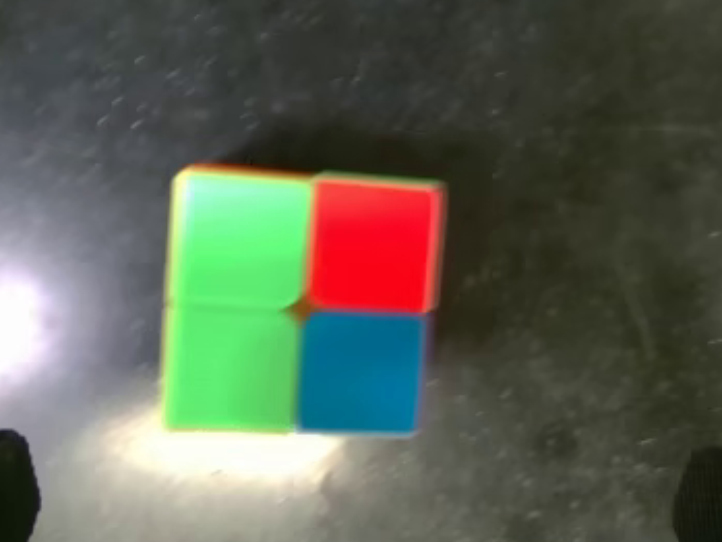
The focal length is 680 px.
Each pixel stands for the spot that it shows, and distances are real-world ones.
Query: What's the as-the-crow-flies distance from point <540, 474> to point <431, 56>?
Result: 4.7 inches.
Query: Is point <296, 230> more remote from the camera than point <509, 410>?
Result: No.
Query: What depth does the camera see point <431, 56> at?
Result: 7.0 inches.
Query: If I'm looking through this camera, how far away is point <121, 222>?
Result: 6.7 inches.
